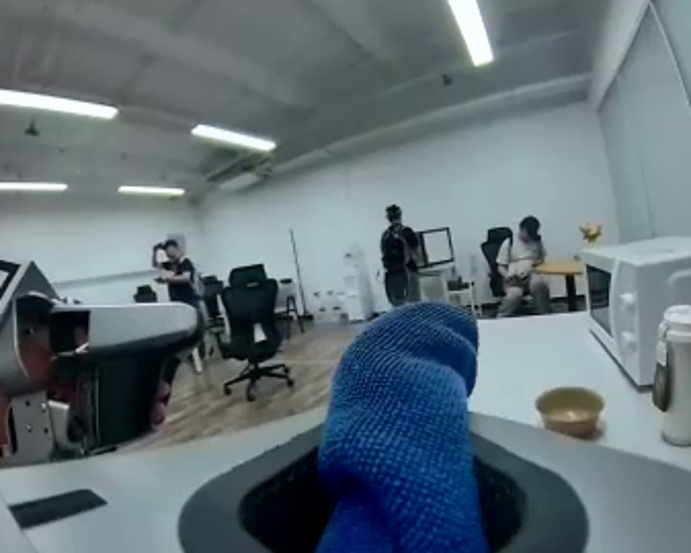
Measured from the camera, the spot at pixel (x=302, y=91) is 387.8 cm away.
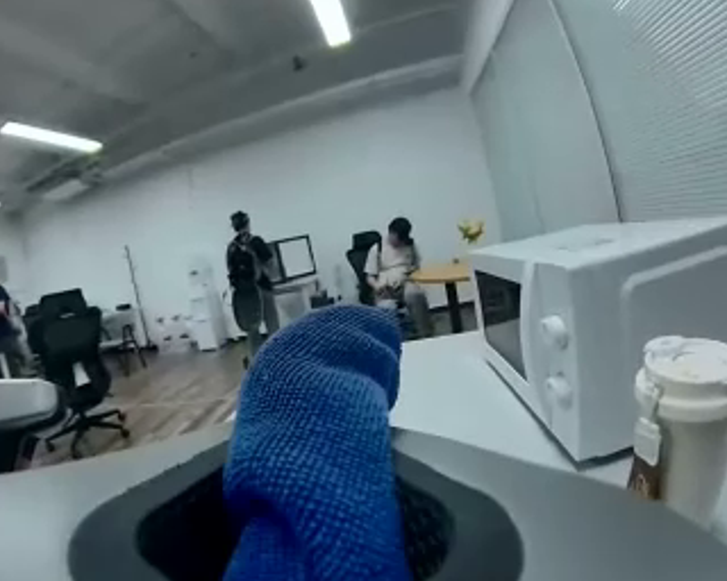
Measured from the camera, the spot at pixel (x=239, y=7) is 247.3 cm away.
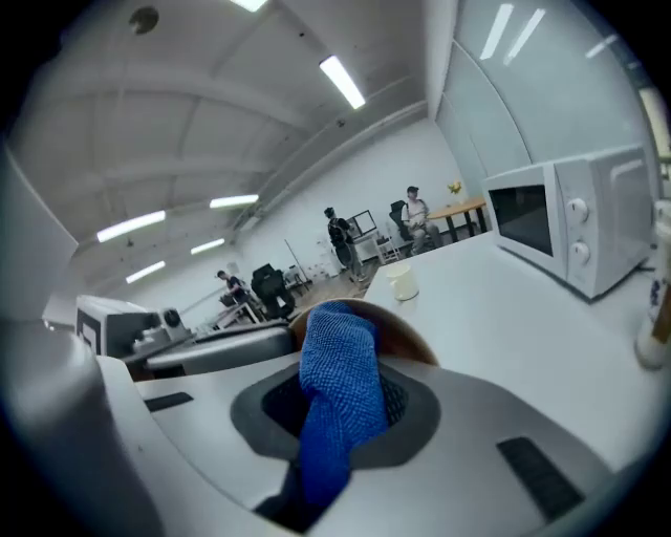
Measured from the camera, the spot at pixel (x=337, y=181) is 354.3 cm away.
